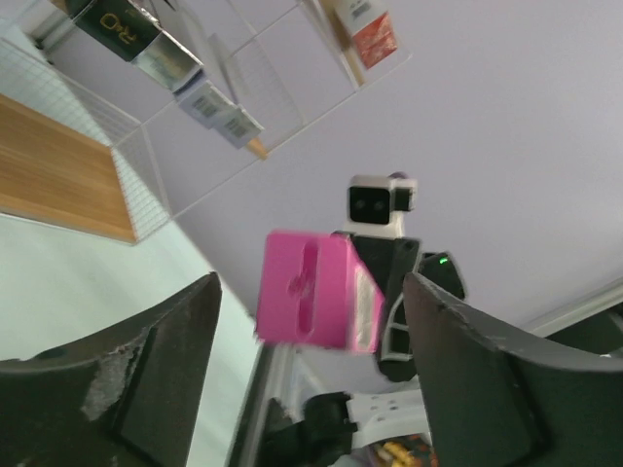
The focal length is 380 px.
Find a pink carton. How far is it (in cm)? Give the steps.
Position in the image: (321, 299)
Opposite edges: (315, 346), (328, 234)
Apparent size = √((328 - 315)² + (346 - 234)²) = 113 px
Actual size ≈ 3.3 cm
Depth = focal length × actual size / apparent size = 380 × 3.3 / 113 = 11.1 cm
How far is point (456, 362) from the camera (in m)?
0.095
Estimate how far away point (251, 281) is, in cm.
82.8
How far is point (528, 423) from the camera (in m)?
0.063
